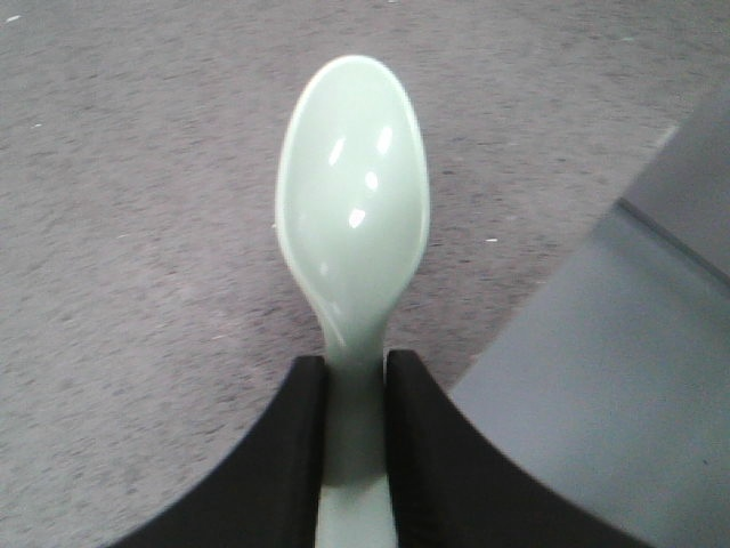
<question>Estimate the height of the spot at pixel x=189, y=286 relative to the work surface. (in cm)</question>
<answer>0.0</answer>
